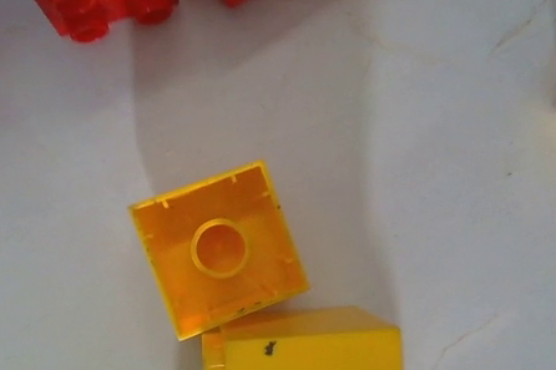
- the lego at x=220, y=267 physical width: 0.03 meters
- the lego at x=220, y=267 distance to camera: 0.11 meters
